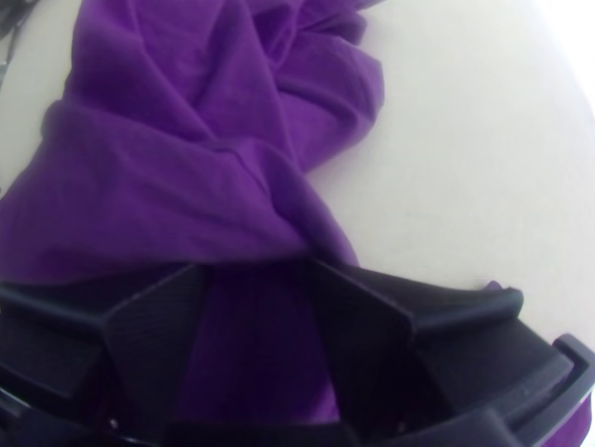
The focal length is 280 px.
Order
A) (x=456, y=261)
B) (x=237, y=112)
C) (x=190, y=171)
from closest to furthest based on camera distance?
(x=190, y=171)
(x=237, y=112)
(x=456, y=261)

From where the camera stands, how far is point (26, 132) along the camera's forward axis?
161 mm

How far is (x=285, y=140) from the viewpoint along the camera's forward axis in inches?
4.45

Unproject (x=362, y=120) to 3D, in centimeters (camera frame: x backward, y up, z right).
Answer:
(-13.2, 5.0, 3.3)

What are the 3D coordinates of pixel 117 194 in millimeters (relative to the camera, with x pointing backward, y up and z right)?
(-82, 9, -60)

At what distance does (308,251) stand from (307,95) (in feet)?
0.245

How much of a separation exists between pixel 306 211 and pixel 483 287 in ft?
0.526

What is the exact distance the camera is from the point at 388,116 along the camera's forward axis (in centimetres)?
17.6

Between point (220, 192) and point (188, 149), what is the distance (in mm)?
18

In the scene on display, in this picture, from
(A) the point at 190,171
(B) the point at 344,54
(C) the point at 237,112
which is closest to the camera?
(A) the point at 190,171

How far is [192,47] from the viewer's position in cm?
9.9

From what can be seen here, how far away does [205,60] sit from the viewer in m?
0.103

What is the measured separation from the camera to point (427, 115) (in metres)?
0.178

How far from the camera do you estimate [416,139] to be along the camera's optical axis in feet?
0.578

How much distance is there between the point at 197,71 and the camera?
0.339 ft

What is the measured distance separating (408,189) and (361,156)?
0.038 m

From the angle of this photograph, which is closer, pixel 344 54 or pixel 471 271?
pixel 344 54

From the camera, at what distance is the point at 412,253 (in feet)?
0.559

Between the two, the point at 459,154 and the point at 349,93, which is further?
the point at 459,154

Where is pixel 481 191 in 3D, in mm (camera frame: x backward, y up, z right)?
(-176, 19, 136)

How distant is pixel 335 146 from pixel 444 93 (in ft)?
0.408

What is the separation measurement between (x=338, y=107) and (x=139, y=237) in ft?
0.346

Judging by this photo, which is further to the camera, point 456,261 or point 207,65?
point 456,261
